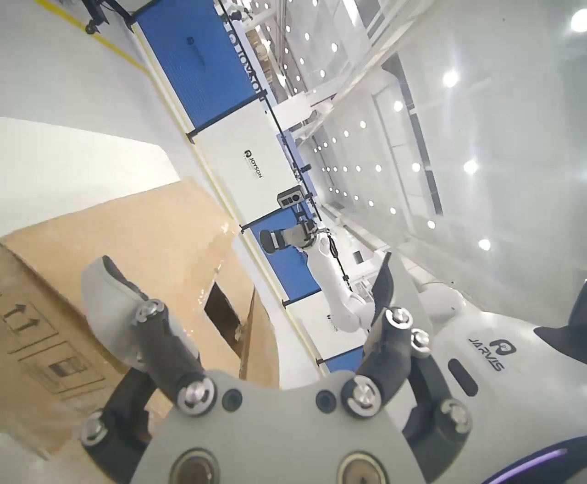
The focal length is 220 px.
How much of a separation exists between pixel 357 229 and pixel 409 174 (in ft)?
7.92

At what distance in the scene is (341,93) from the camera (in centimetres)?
552.7

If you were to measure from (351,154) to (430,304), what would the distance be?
7.30m

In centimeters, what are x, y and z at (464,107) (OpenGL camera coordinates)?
(320.6, 241.1, -358.6)

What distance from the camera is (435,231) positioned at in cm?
548.5

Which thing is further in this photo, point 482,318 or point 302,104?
point 302,104

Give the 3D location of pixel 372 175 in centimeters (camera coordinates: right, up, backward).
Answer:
(278.2, 215.1, -661.4)

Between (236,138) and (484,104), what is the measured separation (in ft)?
13.18

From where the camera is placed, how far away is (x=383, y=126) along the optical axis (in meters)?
5.41

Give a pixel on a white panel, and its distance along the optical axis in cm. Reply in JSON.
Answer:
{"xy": [242, 152], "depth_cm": 281.5}

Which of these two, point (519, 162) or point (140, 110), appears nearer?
point (140, 110)

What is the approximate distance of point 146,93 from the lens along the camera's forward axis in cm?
215.5

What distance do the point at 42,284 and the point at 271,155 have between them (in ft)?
9.72

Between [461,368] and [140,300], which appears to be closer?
[140,300]

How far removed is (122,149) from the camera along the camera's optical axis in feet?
1.54

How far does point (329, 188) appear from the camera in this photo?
751.9cm

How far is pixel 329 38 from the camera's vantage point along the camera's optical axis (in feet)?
16.48

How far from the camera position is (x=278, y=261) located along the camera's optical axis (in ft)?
11.12
